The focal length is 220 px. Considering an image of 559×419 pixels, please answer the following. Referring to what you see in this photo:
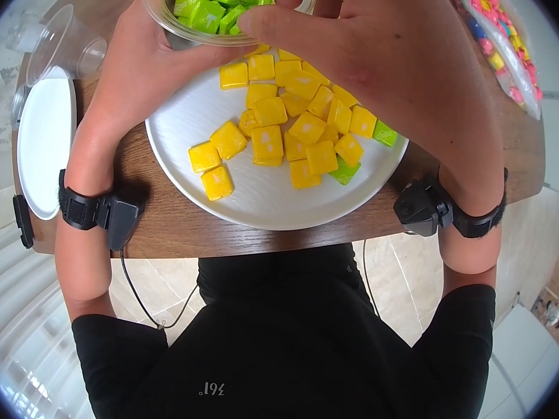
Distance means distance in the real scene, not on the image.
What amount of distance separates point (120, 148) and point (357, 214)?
0.827ft

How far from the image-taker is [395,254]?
1.028 meters

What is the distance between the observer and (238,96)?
15.6 cm

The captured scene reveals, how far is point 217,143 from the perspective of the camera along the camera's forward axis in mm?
152

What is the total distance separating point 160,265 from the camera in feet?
3.482

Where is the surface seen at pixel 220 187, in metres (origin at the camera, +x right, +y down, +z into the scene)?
(-0.047, -0.017, 0.167)

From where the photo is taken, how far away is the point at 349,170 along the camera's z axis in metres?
0.165

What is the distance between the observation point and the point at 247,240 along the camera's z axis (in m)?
0.205

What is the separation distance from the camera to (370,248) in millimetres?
1019

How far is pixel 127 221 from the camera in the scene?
0.529 ft

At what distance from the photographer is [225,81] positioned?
5.80 inches

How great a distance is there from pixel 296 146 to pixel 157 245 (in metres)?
0.174

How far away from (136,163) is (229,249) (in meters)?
0.132

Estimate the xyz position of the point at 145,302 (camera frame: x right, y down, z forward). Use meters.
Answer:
(-0.853, 0.607, 1.093)

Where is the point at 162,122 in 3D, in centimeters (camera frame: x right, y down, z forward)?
(-10.2, -7.5, 15.6)
